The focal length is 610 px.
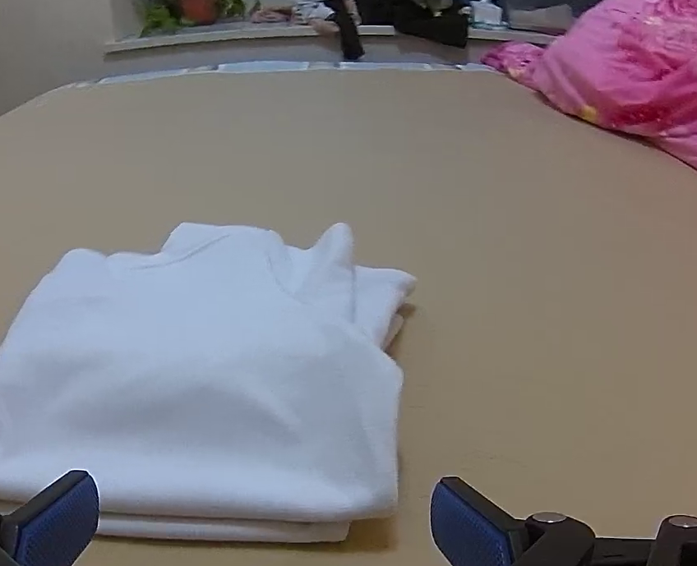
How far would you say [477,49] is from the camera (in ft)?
6.447

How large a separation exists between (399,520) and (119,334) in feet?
0.640

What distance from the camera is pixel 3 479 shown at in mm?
269

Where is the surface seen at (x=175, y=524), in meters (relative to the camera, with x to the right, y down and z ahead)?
(-0.083, 0.118, 0.276)

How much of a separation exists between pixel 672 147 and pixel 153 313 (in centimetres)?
90.0

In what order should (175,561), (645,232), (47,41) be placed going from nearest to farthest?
(175,561)
(645,232)
(47,41)

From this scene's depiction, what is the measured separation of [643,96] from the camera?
0.947 metres

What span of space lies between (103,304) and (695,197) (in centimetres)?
76.4

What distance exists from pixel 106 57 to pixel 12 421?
198.0 centimetres

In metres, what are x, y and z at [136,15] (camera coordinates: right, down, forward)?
(-0.782, -1.055, 2.124)

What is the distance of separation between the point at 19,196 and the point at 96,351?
49.1 centimetres

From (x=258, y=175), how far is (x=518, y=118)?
0.545 metres

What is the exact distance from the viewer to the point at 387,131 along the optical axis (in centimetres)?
94.1

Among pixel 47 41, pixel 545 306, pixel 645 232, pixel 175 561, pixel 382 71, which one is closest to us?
pixel 175 561

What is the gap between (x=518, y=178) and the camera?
76.7 centimetres

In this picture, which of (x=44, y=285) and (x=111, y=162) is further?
(x=111, y=162)

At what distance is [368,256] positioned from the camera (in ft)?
1.835

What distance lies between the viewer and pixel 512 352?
42.9cm

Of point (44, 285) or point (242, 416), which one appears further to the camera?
point (44, 285)

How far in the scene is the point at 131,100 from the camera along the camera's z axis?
1.199m

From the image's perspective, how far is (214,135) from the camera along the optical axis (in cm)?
91.7

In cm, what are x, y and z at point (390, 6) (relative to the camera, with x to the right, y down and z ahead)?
(16.3, -95.2, 197.7)

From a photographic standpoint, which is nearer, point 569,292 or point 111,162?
point 569,292
